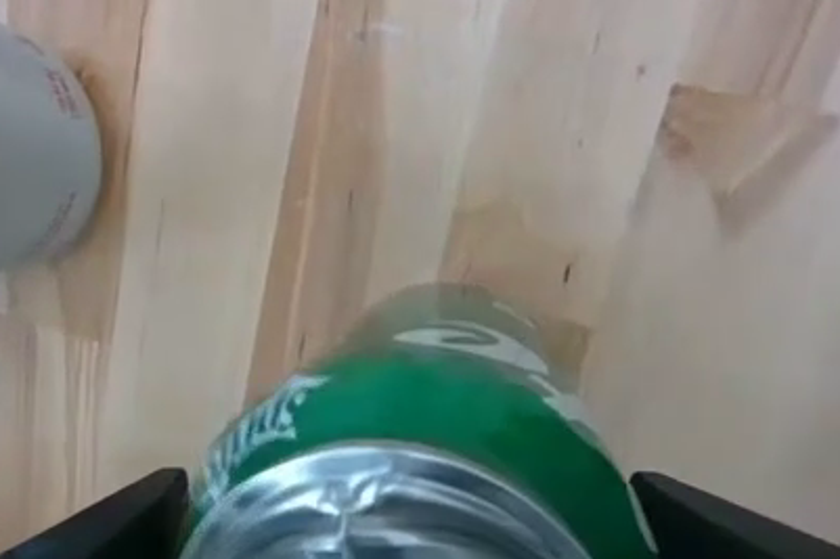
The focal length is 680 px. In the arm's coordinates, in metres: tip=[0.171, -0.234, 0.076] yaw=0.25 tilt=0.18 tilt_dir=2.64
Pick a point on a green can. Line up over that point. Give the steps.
Green can: pixel (409, 547)
Spot straight below the gripper: (410, 498)
Error right in the picture ≈ 0.002 m
Error up in the picture ≈ 0.008 m (measured parallel to the ground, though from here the point appears below the landing spot)
Picture right, in the arm's axes = (cos(yaw), sin(yaw)) = (cos(0.25), sin(0.25)) = (0.969, 0.247)
Picture up, in the arm's axes = (-sin(yaw), cos(yaw)) = (-0.247, 0.969)
Move = error right × picture right + error up × picture up = 0.002 × (0.969, 0.247) + 0.008 × (-0.247, 0.969) = (0.000, 0.008) m
New position = tip + move = (0.171, -0.234) + (0.000, 0.008) = (0.171, -0.226) m
Distance to move = √(0.000² + 0.008²) = 0.008 m
Lined up before the move (within 0.02 m)? 0.008 < 0.02, so yes
